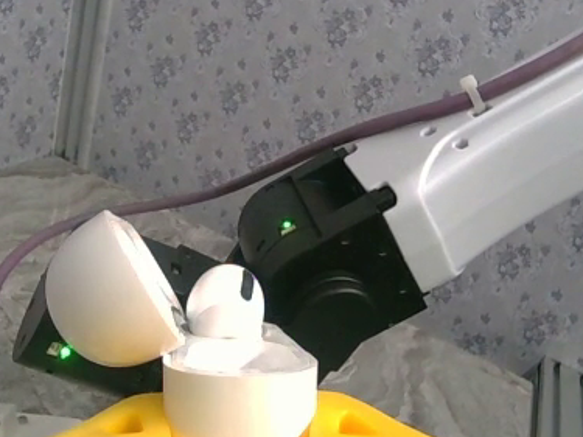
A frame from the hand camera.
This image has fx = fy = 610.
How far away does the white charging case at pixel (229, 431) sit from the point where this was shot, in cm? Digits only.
7.6
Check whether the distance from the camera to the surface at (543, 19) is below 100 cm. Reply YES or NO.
YES
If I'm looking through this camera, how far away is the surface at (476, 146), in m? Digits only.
0.241
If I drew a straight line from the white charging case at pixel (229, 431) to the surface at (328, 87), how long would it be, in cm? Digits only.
68.9
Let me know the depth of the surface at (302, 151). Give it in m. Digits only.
0.262
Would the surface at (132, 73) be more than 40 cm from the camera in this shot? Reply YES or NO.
YES
